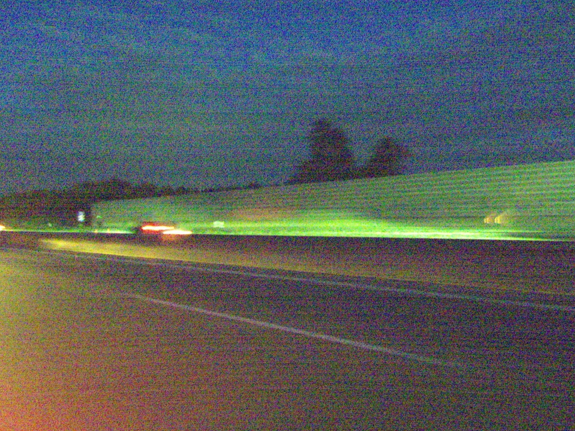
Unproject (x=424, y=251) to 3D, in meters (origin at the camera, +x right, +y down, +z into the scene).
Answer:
(3.10, 0.80, 9.46)

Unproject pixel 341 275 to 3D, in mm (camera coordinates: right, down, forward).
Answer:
(1395, 1504, 10770)

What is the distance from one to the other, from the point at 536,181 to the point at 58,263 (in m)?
25.5

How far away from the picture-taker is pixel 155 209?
53307 mm

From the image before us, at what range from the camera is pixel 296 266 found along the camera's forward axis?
11817 millimetres

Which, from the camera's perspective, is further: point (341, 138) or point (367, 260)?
point (341, 138)

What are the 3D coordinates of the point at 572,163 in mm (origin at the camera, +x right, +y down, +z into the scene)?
(16134, -2851, 23618)

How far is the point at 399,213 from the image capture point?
3088cm

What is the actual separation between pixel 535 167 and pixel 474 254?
19.7m

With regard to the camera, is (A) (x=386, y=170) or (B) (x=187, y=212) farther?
(A) (x=386, y=170)

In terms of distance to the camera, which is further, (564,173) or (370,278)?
(564,173)

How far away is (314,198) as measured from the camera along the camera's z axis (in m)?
36.0

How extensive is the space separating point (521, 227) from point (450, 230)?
4064 millimetres

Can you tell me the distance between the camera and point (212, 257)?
568 inches

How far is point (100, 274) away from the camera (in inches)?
491

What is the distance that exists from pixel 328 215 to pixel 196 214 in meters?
18.5

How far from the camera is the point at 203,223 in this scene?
46236 millimetres

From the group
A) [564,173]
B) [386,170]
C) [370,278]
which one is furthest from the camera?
[386,170]

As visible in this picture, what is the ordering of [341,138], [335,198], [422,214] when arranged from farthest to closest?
[341,138], [335,198], [422,214]

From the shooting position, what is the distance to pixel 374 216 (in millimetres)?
32185

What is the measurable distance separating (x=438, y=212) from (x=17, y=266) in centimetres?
2446

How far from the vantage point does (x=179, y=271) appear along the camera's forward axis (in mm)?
12814

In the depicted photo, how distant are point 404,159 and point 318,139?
12.0 meters
